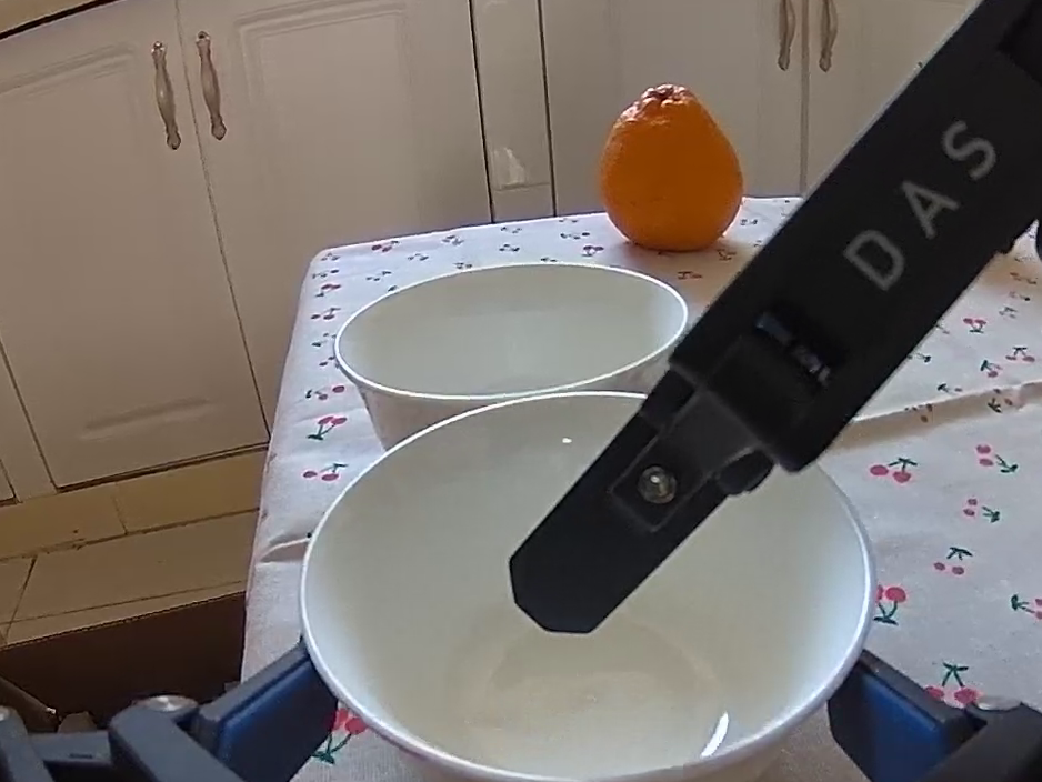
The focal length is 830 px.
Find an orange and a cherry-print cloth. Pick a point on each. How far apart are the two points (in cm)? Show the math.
Orange: at (671, 176), depth: about 43.3 cm
Cherry-print cloth: at (1004, 487), depth: about 26.6 cm
Difference in the image plane: about 19.3 cm
Depth difference = 43.3 - 26.6 = 16.7 cm
Total distance = sqrt(difference in the image plane^2 + depth difference^2) = sqrt(19.3^2 + 16.7^2) = 25.5 cm
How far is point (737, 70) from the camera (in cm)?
106.3
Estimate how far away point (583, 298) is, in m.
0.30
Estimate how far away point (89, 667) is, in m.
0.56
